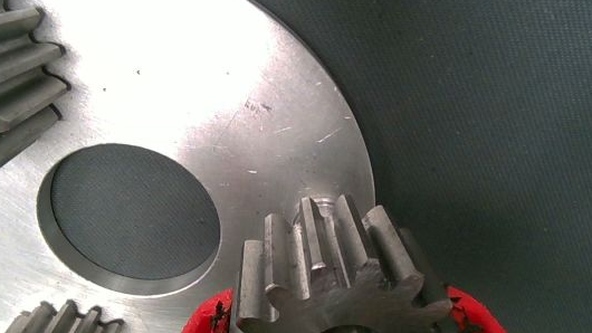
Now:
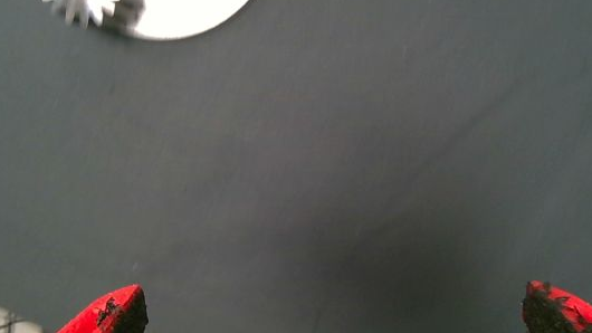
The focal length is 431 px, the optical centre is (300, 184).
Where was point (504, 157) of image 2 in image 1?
out of view
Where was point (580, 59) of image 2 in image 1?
out of view
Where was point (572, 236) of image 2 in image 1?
out of view
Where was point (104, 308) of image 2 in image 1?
on the gripper
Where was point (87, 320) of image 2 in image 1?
on the gripper
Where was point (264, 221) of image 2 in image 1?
out of view
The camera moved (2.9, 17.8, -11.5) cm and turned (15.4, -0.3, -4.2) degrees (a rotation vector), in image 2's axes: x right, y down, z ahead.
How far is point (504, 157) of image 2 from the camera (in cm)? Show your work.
In image 1: out of view, so can't triangulate
Estimated depth ~ 25.6 cm
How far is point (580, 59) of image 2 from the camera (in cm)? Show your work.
In image 1: out of view, so can't triangulate
Estimated depth ~ 24.4 cm
